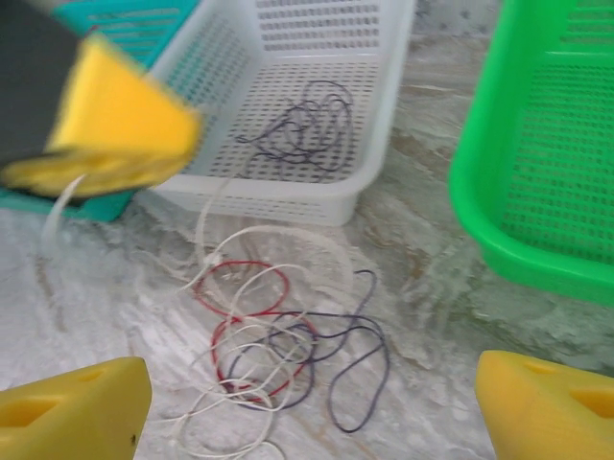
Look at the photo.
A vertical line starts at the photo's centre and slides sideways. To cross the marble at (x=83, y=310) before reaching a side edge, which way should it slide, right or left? left
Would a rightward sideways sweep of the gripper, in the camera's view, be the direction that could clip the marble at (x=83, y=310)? no
